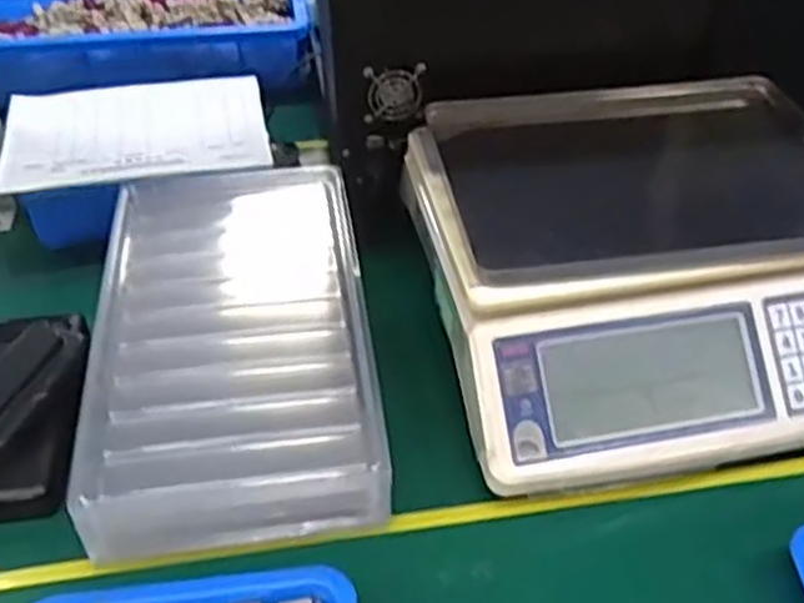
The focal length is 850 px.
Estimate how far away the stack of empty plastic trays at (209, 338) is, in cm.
57.4
